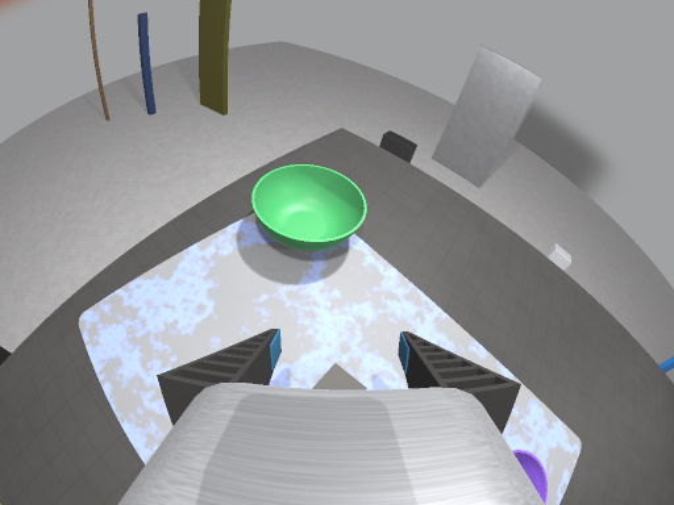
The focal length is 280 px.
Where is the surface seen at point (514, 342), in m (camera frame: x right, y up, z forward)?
(0.239, -0.122, 0.320)

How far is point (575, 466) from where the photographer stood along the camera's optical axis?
206 mm

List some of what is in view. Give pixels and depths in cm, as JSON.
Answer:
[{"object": "bowl", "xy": [308, 207], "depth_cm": 38.9}]

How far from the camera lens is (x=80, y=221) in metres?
1.225

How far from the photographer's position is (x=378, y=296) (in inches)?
12.84

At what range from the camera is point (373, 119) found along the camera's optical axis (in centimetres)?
261.9

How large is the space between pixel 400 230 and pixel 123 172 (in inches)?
79.16

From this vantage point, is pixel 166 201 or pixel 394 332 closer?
pixel 394 332

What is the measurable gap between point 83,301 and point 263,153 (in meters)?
1.841

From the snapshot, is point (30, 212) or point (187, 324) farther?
point (30, 212)

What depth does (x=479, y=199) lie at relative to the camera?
2096 millimetres

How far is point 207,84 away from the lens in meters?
2.055

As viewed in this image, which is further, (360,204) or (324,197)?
(324,197)

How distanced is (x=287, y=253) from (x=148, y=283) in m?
0.173

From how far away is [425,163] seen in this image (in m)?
2.246

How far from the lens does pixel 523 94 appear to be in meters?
1.526

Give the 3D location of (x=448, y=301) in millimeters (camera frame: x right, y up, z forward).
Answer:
(143, -63, 343)

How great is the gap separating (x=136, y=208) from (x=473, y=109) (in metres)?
2.444
